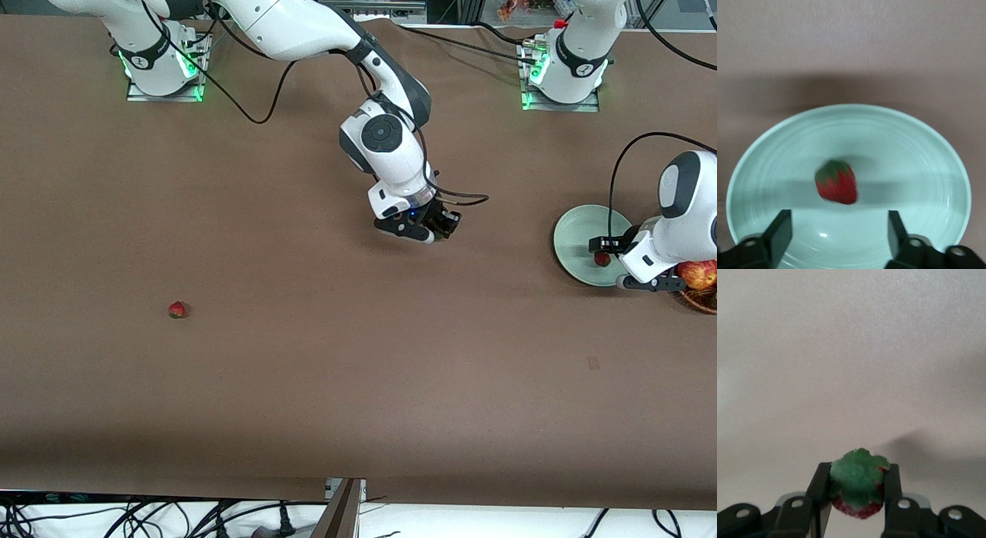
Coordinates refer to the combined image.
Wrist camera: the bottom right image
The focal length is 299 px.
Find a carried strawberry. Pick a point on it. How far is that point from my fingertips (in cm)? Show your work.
Where the fingertips would meet: at (860, 481), depth ≈ 16.4 cm
Carried strawberry: at (858, 485), depth ≈ 13.9 cm
Forward = object depth − fingertip depth = 13.9 − 16.4 = -2.5 cm
Right of the fingertips ≈ 0.1 cm
Down from the fingertips ≈ -0.7 cm
Straight-line distance = √(forward² + right² + down²) = √((-2.5)² + 0.1² + (-0.7)²) = 2.6 cm
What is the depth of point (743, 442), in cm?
26.3
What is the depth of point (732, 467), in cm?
27.5
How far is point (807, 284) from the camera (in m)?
0.203
